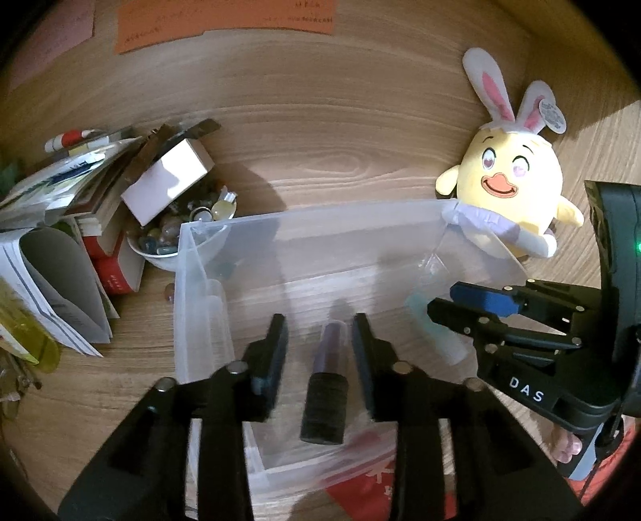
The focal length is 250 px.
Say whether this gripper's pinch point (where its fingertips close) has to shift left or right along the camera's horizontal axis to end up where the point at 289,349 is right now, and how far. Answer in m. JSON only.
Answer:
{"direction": "left", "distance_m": 0.023}

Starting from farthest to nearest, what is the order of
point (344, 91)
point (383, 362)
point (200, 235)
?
point (344, 91) > point (200, 235) > point (383, 362)

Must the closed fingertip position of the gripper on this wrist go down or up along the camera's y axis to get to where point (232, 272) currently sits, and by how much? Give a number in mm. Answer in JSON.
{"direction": "up", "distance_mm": 24}

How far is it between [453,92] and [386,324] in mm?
292

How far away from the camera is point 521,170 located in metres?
0.194

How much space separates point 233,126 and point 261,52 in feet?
0.262

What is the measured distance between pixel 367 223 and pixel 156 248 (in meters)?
0.174

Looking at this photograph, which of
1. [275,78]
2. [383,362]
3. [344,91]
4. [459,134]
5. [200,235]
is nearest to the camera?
[383,362]

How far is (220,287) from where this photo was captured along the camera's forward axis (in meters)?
0.193

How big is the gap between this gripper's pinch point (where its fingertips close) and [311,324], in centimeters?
6.8

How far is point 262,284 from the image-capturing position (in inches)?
8.38

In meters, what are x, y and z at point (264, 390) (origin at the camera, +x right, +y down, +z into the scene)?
(-0.018, 0.041, 0.068)

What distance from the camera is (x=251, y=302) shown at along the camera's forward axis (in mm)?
203

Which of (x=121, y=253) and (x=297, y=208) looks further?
(x=297, y=208)

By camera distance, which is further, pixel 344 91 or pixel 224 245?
pixel 344 91

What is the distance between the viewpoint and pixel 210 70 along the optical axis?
15.7cm

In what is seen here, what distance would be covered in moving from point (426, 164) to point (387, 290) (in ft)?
0.649

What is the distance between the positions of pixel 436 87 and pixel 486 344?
0.932 feet

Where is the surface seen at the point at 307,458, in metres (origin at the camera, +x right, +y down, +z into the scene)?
(-0.008, 0.129, 0.120)

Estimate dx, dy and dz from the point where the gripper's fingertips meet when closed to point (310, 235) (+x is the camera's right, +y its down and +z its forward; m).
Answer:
(-0.007, -0.053, 0.057)

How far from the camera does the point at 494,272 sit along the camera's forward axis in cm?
19.2

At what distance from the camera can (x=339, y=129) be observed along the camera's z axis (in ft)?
0.788

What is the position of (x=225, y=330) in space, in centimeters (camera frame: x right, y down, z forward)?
(-7.3, 5.4, 17.3)

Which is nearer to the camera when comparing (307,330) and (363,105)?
(307,330)

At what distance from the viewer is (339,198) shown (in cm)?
30.6

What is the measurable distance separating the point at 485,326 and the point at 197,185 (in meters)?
0.243

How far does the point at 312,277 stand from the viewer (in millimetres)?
228
